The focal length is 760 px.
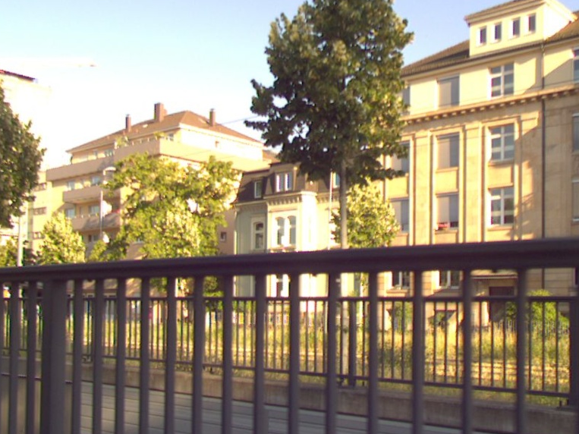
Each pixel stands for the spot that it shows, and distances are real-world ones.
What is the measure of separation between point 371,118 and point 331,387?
357 cm

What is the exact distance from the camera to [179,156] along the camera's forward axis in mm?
65240

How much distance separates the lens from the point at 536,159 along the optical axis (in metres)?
43.6

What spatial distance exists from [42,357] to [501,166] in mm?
36480

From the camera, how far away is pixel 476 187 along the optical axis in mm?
45784

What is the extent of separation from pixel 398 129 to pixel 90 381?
5.74 metres

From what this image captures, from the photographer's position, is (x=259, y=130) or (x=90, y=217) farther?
(x=90, y=217)

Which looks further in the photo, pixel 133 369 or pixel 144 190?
pixel 144 190

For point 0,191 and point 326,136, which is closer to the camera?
point 326,136

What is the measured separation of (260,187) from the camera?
58.7 meters

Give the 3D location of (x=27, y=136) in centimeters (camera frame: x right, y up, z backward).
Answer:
(-600, 177, -1744)

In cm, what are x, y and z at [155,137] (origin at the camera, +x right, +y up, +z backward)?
(-1121, 640, -6390)

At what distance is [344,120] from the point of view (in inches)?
392

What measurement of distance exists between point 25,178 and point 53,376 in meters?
6.41

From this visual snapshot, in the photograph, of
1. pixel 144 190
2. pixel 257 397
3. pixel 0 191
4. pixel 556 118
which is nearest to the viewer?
pixel 257 397

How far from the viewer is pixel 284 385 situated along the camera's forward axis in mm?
8654

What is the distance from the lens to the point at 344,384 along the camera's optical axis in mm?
9546

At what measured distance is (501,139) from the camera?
45398mm

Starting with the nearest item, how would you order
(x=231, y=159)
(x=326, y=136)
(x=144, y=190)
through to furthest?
(x=326, y=136)
(x=144, y=190)
(x=231, y=159)

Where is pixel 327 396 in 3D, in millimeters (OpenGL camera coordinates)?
(416, -1920, -8219)

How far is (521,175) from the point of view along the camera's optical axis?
44.0m

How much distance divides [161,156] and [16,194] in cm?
4796

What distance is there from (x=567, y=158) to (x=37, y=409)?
120ft
